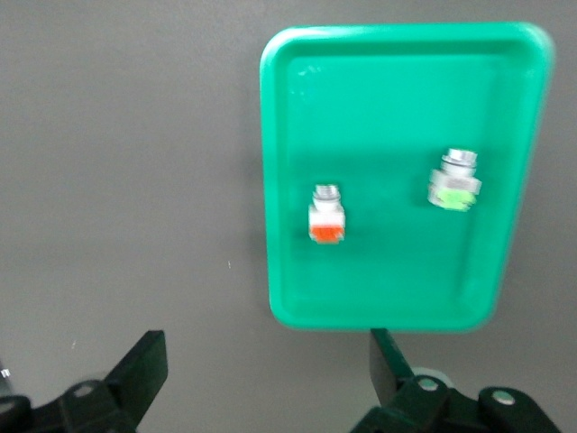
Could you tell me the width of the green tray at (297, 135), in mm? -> 264
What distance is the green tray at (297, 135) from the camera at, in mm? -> 369
